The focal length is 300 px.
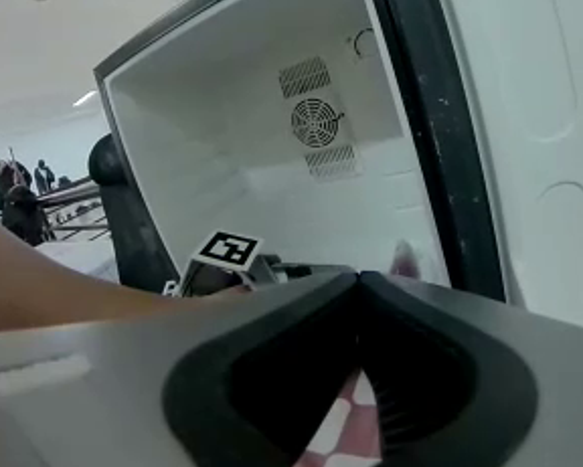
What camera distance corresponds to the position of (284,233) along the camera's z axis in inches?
24.90

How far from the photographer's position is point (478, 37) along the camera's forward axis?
0.417 feet

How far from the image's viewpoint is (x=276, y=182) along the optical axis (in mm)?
579

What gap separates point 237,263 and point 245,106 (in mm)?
317

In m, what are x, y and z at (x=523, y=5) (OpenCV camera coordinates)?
(0.134, -0.126, 0.109)

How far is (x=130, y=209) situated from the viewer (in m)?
1.100

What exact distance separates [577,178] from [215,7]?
1.135 ft

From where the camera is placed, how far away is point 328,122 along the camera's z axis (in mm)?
463

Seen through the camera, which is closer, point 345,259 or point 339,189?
point 339,189

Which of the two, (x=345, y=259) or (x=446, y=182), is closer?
(x=446, y=182)

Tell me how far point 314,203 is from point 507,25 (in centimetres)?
45.2

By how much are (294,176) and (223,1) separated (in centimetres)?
34.4

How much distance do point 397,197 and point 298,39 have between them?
0.295 meters

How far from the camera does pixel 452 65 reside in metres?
0.141

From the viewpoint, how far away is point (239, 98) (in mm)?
525

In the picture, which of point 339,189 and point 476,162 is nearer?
point 476,162

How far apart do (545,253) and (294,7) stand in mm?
339

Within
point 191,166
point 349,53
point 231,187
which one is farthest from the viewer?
point 231,187

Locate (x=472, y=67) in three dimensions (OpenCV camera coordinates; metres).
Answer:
(0.104, -0.091, 0.136)

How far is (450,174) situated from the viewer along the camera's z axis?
6.84 inches

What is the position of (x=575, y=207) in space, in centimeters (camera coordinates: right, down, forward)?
(19.5, -0.3, 16.0)

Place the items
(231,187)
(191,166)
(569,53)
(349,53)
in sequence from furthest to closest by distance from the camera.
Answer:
(231,187) → (191,166) → (349,53) → (569,53)

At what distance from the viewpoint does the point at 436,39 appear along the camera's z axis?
0.136 m
